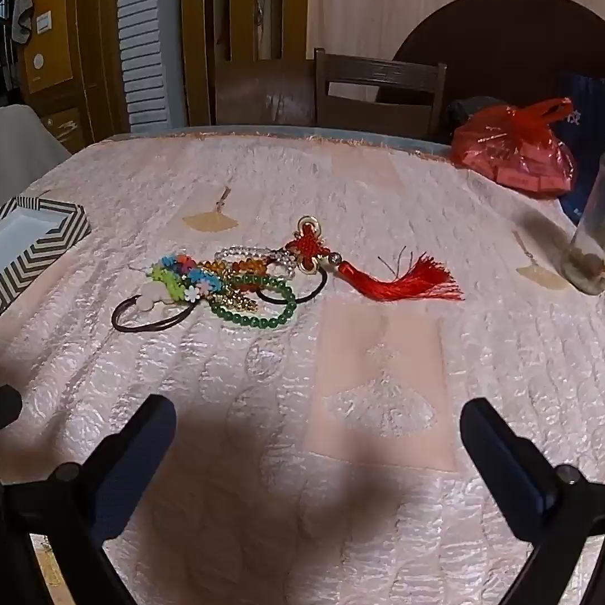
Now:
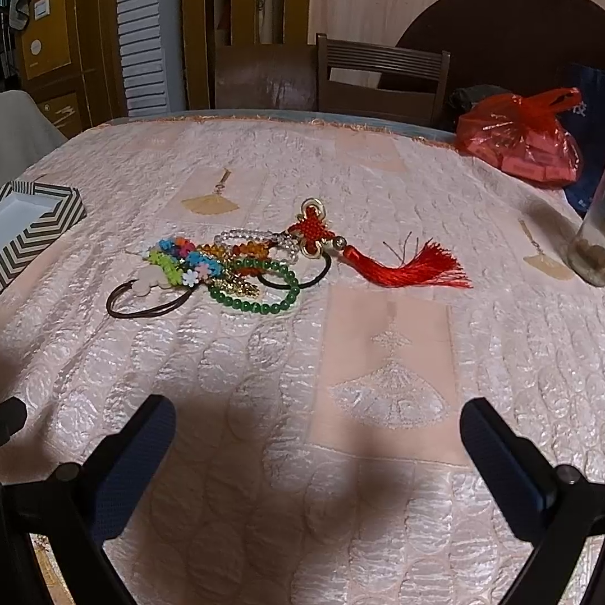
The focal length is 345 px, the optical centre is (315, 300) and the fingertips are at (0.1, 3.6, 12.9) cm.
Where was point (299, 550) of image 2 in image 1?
[294, 552]
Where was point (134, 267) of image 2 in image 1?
[138, 283]
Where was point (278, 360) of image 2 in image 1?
[275, 371]
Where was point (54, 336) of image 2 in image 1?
[61, 349]
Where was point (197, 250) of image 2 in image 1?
[198, 266]
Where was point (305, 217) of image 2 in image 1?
[301, 234]
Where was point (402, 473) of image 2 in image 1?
[393, 479]
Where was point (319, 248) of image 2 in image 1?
[315, 264]
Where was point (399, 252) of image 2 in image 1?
[393, 267]
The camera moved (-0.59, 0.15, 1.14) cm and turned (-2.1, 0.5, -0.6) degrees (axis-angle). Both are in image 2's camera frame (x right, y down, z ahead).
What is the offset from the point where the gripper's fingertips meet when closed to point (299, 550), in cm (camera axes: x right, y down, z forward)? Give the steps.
Match in image 1: (294, 552)
Lens distortion: too large to triangulate
Estimated depth ≈ 14.0 cm
Right of the camera ≈ -0.8 cm
Down from the camera ≈ 12.6 cm
Offset = (right, down, depth) - fingertips = (-0.8, 12.6, 14.0) - (0.1, 3.6, 12.9) = (-0.9, 9.0, 1.1) cm
Between the fingers? no
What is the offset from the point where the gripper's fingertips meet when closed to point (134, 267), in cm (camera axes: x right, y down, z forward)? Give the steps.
Match in image 1: (138, 283)
Lens distortion: too large to triangulate
Estimated depth ≈ 28.0 cm
Right of the camera ≈ -16.3 cm
Down from the camera ≈ -3.0 cm
Offset = (right, down, depth) - fingertips = (-16.3, -3.0, 28.0) - (0.1, 3.6, 12.9) = (-16.4, -6.6, 15.1) cm
Between the fingers? no
